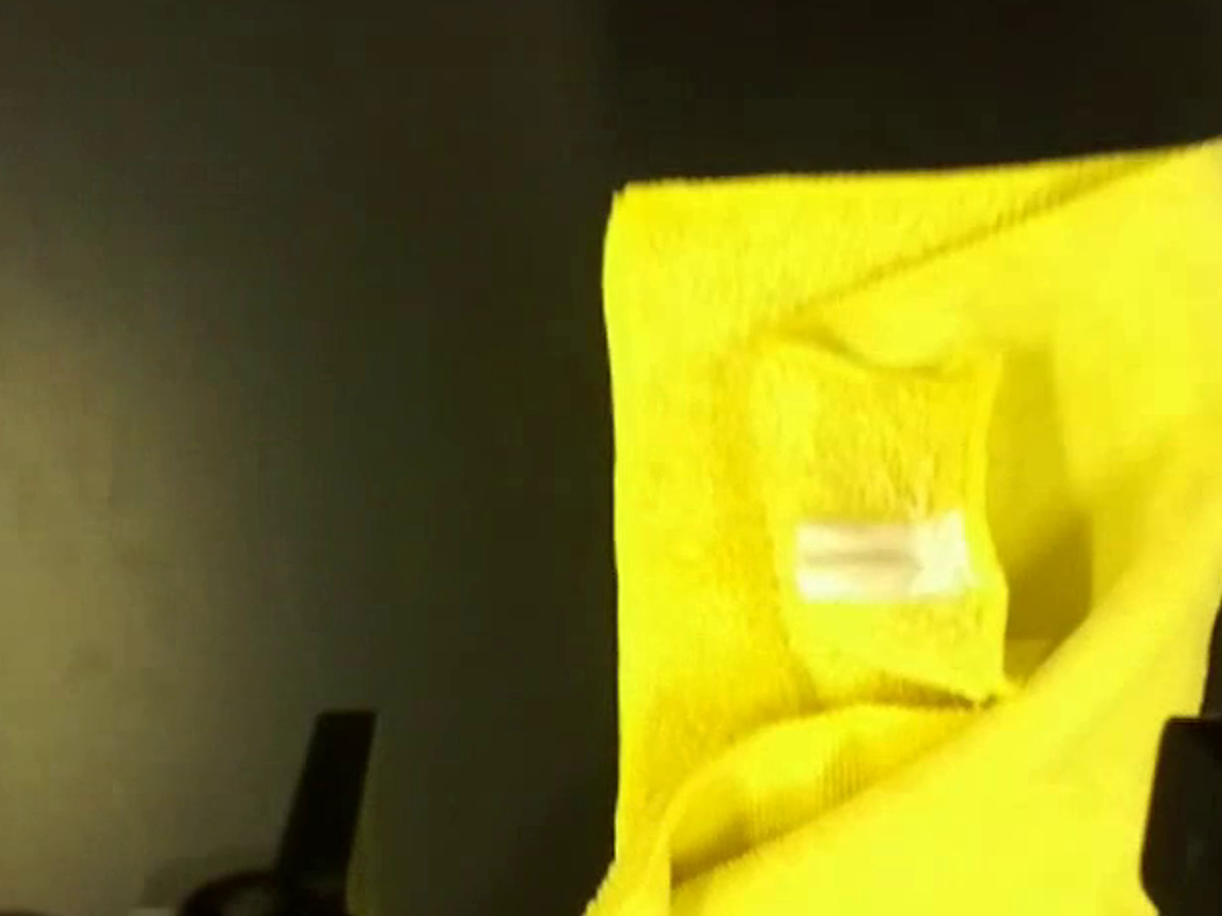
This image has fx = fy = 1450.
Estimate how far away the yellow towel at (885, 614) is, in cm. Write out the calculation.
Actual size ≈ 12.7 cm
Edges: (620, 595), (1207, 638)
Size in the image = √((1207 − 620)² + (638 − 595)²) = 589 px
Distance from the camera = focal length × actual size ÷ size in the image = 1450 × 12.7 ÷ 589 = 31.3 cm
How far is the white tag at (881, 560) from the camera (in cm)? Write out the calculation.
Actual size ≈ 3.7 cm
Edges: (796, 567), (970, 553)
Size in the image = √((970 − 796)² + (567 − 553)²) = 175 px
Distance from the camera = focal length × actual size ÷ size in the image = 1450 × 3.7 ÷ 175 = 30.7 cm
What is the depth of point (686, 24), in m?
0.326
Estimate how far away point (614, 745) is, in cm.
35.8
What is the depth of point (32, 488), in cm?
38.2
